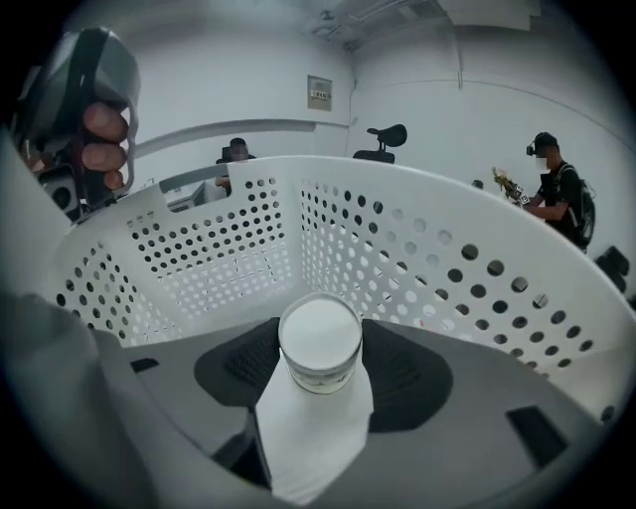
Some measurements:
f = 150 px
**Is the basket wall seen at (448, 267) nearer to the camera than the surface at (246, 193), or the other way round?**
The basket wall seen at (448, 267).

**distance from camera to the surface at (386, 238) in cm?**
10.6 centimetres.

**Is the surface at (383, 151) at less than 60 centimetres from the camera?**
No.

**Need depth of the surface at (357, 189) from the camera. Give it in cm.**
11.3 centimetres.

